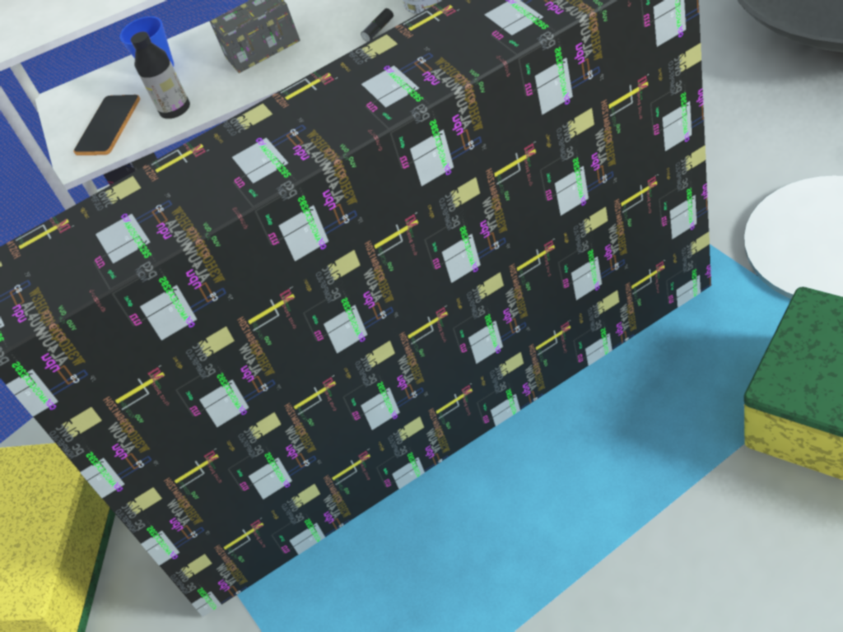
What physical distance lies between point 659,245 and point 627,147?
70 mm

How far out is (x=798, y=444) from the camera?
47.8cm

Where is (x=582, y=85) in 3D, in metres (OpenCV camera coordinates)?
(0.062, -0.089, 0.432)

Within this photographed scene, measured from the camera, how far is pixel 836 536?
0.467 metres

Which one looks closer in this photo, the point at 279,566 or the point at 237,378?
the point at 237,378

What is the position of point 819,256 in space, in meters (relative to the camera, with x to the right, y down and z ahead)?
(0.198, -0.030, 0.557)

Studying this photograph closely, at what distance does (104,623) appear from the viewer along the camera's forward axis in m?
0.519

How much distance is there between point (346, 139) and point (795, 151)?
31.7 cm

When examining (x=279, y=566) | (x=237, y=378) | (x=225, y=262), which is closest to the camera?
(x=225, y=262)

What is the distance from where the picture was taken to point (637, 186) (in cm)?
48.6

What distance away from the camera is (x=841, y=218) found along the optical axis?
1.868 ft

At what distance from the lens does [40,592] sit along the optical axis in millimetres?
493

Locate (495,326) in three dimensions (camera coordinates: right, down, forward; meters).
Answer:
(0.032, 0.005, 0.493)

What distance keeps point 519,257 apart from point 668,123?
84 mm

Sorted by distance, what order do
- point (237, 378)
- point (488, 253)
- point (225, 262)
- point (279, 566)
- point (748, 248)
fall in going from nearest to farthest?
point (225, 262) < point (237, 378) < point (488, 253) < point (279, 566) < point (748, 248)

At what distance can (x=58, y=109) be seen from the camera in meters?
2.013

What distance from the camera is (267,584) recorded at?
51.3cm

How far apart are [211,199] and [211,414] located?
8.9 centimetres

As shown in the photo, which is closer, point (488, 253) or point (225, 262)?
point (225, 262)

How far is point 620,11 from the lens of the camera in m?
0.419

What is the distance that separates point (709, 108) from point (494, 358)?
0.240 m

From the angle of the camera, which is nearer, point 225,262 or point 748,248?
point 225,262

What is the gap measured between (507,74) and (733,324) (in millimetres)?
206
